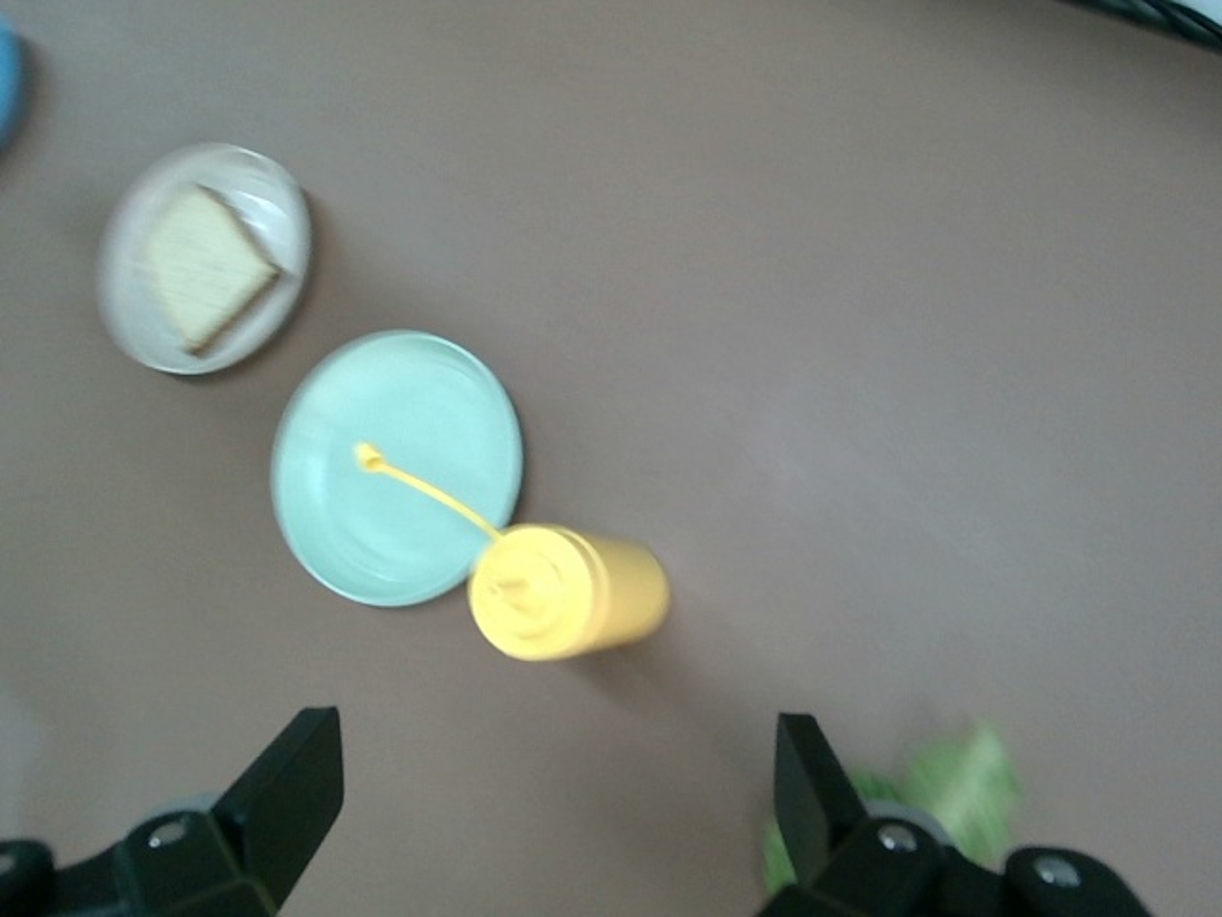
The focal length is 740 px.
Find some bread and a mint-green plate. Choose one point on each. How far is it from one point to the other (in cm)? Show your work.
Bread: at (210, 268), depth ≈ 61.9 cm
Mint-green plate: at (409, 392), depth ≈ 55.8 cm
Difference in the image plane ≈ 21.6 cm
Depth difference = 61.9 - 55.8 = 6.1 cm
Straight-line distance = sqrt(difference in the image plane^2 + depth difference^2) = sqrt(21.6^2 + 6.1^2) = 22.4 cm
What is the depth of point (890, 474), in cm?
46.4
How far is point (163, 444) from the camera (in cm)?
62.7
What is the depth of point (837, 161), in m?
0.505
